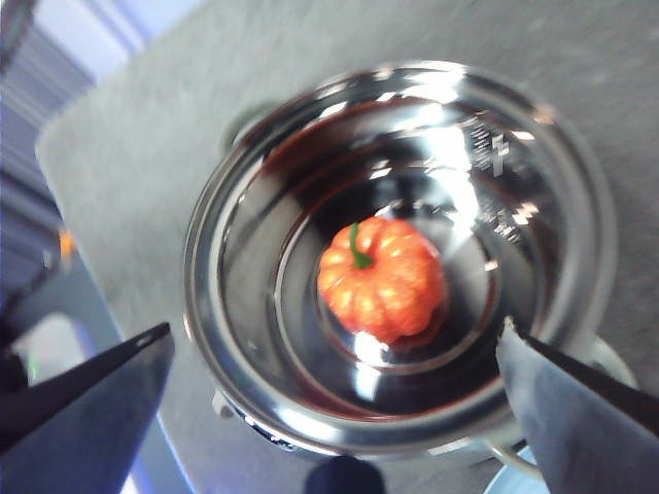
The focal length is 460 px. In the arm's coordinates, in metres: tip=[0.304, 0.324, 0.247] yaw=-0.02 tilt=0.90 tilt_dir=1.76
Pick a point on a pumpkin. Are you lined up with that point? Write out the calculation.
Pumpkin: pixel (381, 277)
Spot straight below the gripper: (417, 434)
Error right in the picture ≈ -0.004 m
Error up in the picture ≈ 0.073 m
Picture right, in the arm's axes = (cos(yaw), sin(yaw)) = (cos(-0.02), sin(-0.02)) = (1.000, -0.020)
Picture up, in the arm's axes = (-sin(yaw), cos(yaw)) = (0.020, 1.000)
Move = error right × picture right + error up × picture up = -0.004 × (1.000, -0.020) + 0.073 × (0.020, 1.000) = (-0.003, 0.073) m
Target = tip + move = (0.304, 0.324) + (-0.003, 0.073) = (0.301, 0.397) m
Length of the move = √((-0.003)² + 0.073²) = 0.073 m
Lined up (within 0.02 m)? 0.073 ≥ 0.02, so no
